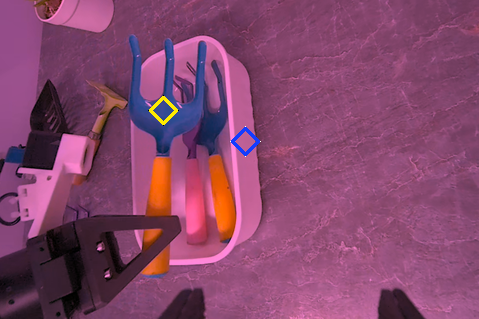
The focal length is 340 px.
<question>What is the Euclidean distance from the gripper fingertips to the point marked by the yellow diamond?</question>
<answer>approximately 28.8 cm</answer>
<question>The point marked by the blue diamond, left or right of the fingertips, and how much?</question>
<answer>left 5.0 cm</answer>
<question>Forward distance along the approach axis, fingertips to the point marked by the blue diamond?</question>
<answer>approximately 27.3 cm</answer>
